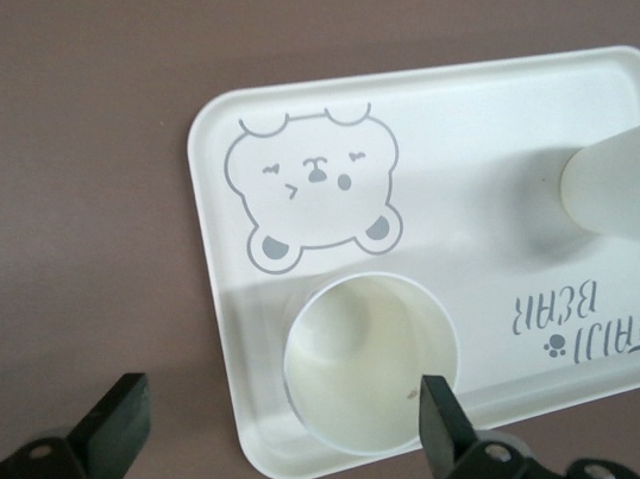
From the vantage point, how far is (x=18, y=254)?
0.790 feet

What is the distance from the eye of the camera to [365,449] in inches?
7.74

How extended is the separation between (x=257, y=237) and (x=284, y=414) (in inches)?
4.09

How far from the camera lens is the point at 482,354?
0.962 feet

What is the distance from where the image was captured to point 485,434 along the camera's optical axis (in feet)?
0.940

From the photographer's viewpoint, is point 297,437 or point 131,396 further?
point 297,437

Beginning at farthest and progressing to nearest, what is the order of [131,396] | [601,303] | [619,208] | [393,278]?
[601,303]
[619,208]
[393,278]
[131,396]

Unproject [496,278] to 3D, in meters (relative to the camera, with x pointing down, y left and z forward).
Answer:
(0.025, -0.112, 0.293)

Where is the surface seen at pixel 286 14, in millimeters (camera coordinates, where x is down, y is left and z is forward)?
(-131, 20, 264)

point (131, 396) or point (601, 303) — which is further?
point (601, 303)

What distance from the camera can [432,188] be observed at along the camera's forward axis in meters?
0.283

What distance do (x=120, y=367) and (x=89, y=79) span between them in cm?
15.9

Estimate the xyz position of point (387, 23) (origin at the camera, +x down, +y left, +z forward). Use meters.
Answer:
(-0.132, -0.041, 0.276)

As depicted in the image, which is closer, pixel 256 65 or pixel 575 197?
pixel 256 65

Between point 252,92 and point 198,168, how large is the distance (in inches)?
2.04

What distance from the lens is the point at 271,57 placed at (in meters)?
0.263

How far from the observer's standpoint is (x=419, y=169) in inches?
11.06

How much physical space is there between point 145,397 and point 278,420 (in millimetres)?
132

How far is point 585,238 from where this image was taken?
305 millimetres

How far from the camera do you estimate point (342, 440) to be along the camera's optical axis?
0.202 metres

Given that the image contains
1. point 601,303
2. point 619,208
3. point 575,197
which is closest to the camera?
point 619,208

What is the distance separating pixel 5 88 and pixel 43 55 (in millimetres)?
26

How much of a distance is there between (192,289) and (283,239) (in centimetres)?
5.9
